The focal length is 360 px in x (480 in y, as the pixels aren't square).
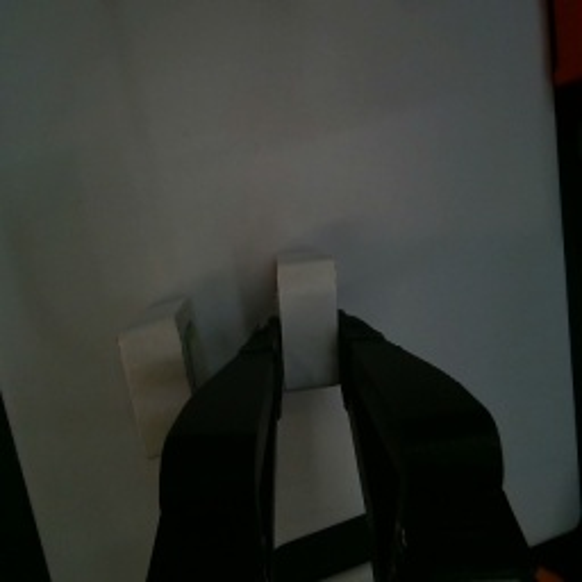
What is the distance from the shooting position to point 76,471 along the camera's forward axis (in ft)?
0.479

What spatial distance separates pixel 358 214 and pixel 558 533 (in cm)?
15.6

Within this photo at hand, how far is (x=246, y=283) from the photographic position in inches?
5.84

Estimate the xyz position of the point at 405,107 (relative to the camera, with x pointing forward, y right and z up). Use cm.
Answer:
(15.2, 4.8, 5.8)

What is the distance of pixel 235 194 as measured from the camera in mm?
148

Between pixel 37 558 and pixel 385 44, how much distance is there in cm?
21.9

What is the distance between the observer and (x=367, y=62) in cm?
15.0

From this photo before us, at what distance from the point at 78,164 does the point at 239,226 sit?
6.6 cm

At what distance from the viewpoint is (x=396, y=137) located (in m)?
0.153

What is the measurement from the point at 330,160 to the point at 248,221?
4.0 cm

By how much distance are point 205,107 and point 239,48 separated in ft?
0.074

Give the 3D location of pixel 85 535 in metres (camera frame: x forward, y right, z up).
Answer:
(0.148, -0.087, -0.078)

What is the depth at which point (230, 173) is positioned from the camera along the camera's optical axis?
0.482ft

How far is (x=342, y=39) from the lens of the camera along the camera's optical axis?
148mm

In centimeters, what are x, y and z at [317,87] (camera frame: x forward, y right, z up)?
(14.8, 1.0, 6.3)

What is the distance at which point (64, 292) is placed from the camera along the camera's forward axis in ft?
0.461

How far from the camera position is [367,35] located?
0.149m

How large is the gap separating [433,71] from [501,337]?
0.311ft
